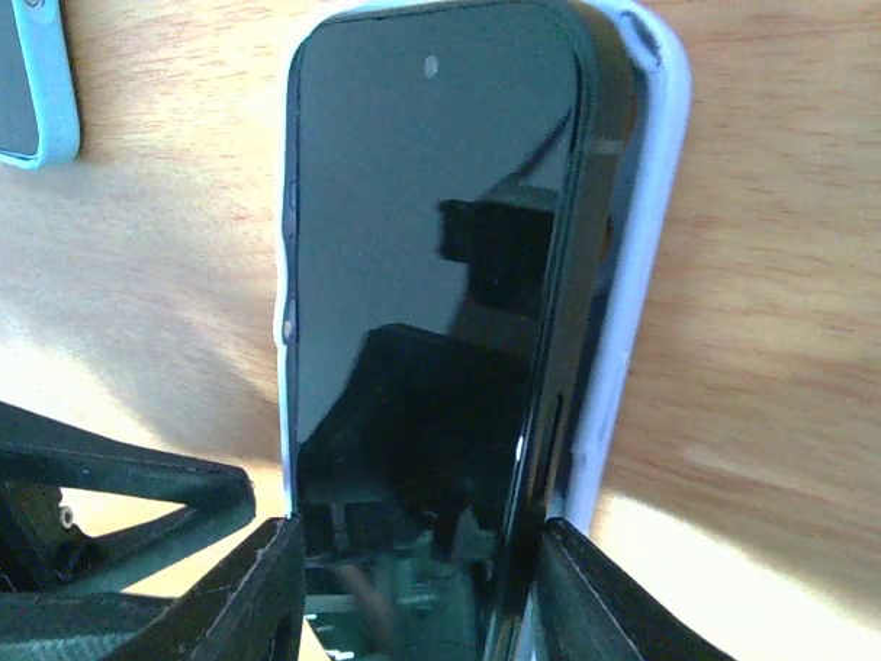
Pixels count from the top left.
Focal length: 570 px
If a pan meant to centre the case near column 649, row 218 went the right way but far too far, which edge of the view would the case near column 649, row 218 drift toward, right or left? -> Left.
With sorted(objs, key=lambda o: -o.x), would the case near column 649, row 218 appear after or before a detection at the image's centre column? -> Before.
